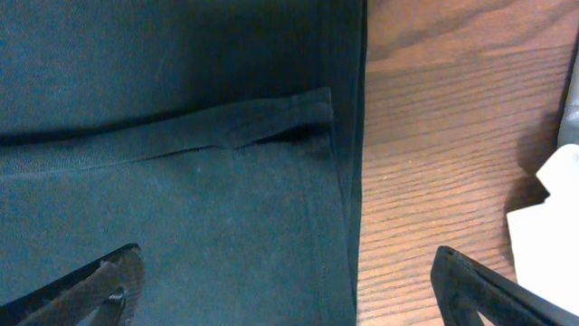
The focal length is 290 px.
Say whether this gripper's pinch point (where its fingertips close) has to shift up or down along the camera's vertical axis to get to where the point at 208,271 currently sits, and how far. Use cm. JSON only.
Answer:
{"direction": "down", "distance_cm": 2.4}

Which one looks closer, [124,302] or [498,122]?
[124,302]

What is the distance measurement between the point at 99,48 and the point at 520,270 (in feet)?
0.810

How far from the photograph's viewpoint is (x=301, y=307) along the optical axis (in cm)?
16.5

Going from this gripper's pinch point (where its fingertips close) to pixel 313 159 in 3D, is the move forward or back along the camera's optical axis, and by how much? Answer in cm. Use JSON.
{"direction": "forward", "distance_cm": 5.7}

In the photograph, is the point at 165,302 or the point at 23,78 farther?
the point at 165,302

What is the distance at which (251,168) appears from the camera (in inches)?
5.93

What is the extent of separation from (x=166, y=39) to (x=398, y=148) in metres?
0.129

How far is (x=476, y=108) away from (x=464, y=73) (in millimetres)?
20

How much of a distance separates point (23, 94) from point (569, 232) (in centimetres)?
27.1

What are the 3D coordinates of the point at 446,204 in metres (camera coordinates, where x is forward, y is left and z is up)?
(0.165, -0.090, -0.024)

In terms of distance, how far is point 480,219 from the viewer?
0.169 meters

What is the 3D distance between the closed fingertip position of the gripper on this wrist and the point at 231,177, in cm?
6.8

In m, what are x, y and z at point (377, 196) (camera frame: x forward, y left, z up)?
(0.161, -0.050, -0.019)

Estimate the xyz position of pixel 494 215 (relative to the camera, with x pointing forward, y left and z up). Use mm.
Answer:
(169, -121, -31)

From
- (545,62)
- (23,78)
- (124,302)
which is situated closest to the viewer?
(124,302)

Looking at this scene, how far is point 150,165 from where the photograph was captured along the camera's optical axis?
14.6cm

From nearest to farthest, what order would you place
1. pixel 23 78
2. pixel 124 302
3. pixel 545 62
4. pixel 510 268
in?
1. pixel 124 302
2. pixel 23 78
3. pixel 545 62
4. pixel 510 268

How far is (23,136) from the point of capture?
139 mm

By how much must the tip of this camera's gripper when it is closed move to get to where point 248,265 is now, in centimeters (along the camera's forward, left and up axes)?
(6.4, 2.1, -2.2)

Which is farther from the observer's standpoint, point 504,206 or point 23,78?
point 504,206

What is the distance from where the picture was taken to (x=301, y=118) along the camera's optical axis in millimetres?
147

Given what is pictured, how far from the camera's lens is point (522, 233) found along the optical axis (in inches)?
6.30

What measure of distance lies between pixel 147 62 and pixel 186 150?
0.149 ft

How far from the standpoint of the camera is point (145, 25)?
136 mm

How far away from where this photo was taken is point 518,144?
0.535 feet

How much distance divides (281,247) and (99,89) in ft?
0.393
